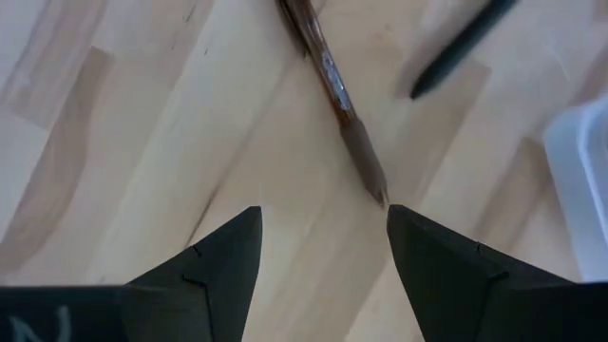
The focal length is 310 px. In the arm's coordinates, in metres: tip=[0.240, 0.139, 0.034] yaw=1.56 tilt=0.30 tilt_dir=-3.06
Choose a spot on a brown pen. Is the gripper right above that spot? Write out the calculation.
Brown pen: pixel (324, 62)
Where the gripper would land: (327, 203)
Gap right in the picture ≈ -0.002 m
Gap up in the picture ≈ 0.067 m
Picture right, in the arm's axes = (cos(yaw), sin(yaw)) = (cos(1.56), sin(1.56)) = (0.011, 1.000)
Picture up, in the arm's axes = (-sin(yaw), cos(yaw)) = (-1.000, 0.011)
Move = gap right × picture right + gap up × picture up = -0.002 × (0.011, 1.000) + 0.067 × (-1.000, 0.011) = (-0.067, -0.001) m
Target = tip + move = (0.240, 0.139) + (-0.067, -0.001) = (0.173, 0.138) m
Length of the move = √((-0.067)² + (-0.001)²) = 0.067 m
Lined up (within 0.02 m)? 0.067 ≥ 0.02, so no
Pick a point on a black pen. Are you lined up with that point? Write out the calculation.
Black pen: pixel (454, 52)
Where the gripper would land: (327, 203)
Gap right in the picture ≈ 0.058 m
Gap up in the picture ≈ 0.072 m
Picture right, in the arm's axes = (cos(yaw), sin(yaw)) = (cos(1.56), sin(1.56)) = (0.011, 1.000)
Picture up, in the arm's axes = (-sin(yaw), cos(yaw)) = (-1.000, 0.011)
Move = gap right × picture right + gap up × picture up = 0.058 × (0.011, 1.000) + 0.072 × (-1.000, 0.011) = (-0.071, 0.059) m
Target = tip + move = (0.240, 0.139) + (-0.071, 0.059) = (0.169, 0.198) m
Length of the move = √((-0.071)² + 0.059²) = 0.092 m
Lined up (within 0.02 m)? 0.092 ≥ 0.02, so no
